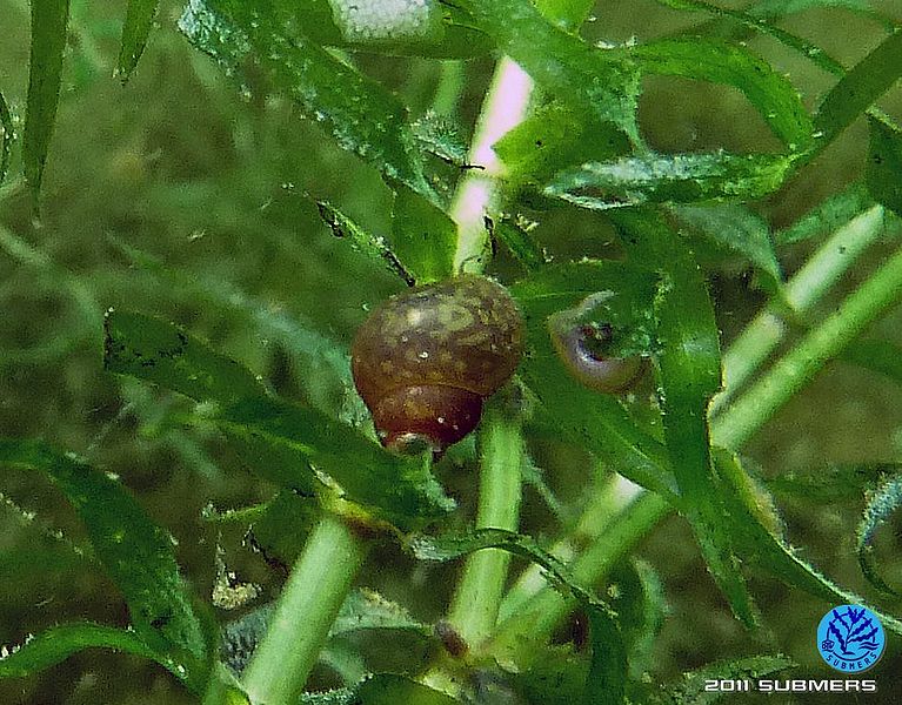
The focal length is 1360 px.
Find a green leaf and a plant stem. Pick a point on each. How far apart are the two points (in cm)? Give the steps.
Green leaf: pixel (690, 395), depth ≈ 6.4 cm
Plant stem: pixel (490, 515), depth ≈ 7.7 cm
Offset in the image plane ≈ 1.2 cm
Depth offset = 7.7 - 6.4 = 1.3 cm
Straight-line distance = √(offset in the image plane² + depth offset²) = √(1.2² + 1.3²) = 1.8 cm
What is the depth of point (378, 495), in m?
0.062
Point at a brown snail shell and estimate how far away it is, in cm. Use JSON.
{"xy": [435, 360], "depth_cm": 6.4}
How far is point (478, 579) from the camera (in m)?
0.078
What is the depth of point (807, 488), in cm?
8.3
